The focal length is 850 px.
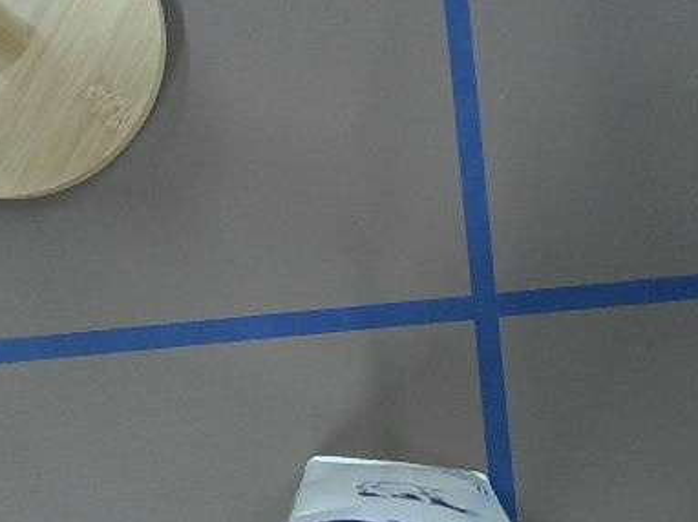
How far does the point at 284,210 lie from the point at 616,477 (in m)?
0.18

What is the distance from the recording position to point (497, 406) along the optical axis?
0.35 m

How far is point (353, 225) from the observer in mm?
353

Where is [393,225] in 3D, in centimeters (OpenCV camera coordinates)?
(1.8, -1.5, 35.2)

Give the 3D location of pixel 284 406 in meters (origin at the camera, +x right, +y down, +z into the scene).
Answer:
(-0.027, 0.060, 0.350)

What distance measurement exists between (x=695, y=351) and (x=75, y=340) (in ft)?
0.84

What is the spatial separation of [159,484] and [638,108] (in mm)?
252

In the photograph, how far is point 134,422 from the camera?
1.153 feet

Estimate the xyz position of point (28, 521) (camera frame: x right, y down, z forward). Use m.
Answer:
(-0.134, 0.109, 0.351)

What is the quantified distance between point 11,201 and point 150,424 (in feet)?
0.36

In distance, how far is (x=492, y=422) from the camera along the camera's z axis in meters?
0.35

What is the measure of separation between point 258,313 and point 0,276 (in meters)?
0.11

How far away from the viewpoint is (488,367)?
34.9 cm

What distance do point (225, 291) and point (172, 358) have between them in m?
0.04

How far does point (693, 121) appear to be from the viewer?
0.35 metres

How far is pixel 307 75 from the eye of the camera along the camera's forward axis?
0.36m

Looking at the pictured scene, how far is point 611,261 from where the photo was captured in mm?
350

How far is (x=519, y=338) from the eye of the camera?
34.9cm
